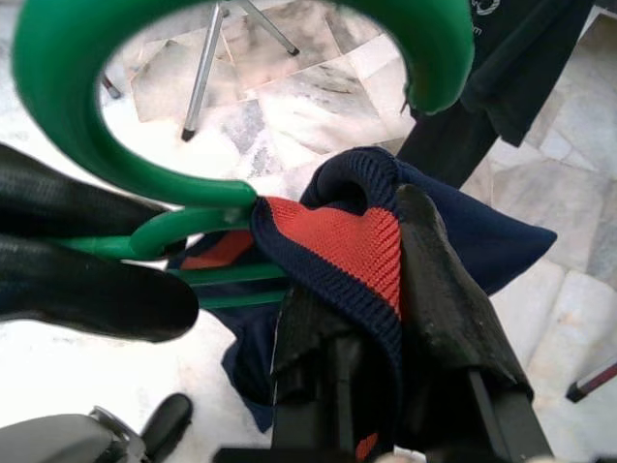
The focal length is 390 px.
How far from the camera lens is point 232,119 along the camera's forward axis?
1.017 meters

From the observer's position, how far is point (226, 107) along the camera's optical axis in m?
1.034

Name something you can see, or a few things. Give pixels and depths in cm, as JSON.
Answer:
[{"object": "thick round hook", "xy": [67, 107], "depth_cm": 6.8}]

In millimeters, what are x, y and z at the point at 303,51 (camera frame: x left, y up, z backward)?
(14, 523, -1127)

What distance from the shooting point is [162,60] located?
110.0cm

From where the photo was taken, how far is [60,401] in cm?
73.2

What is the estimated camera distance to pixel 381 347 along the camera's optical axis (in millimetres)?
56

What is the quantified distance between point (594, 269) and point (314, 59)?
0.894 m

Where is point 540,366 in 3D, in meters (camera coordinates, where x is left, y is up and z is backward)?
(-0.482, -0.280, -0.804)

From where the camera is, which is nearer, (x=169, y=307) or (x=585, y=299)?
(x=169, y=307)

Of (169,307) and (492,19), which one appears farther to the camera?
(492,19)

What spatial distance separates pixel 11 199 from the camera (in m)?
0.091

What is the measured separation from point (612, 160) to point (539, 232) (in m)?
1.116

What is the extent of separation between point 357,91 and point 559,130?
0.551 metres

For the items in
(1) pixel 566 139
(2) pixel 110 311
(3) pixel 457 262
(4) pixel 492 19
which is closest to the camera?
(3) pixel 457 262

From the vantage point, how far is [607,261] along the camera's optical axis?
897 millimetres

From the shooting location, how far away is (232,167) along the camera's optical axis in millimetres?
958

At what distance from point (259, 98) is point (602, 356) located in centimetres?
100.5
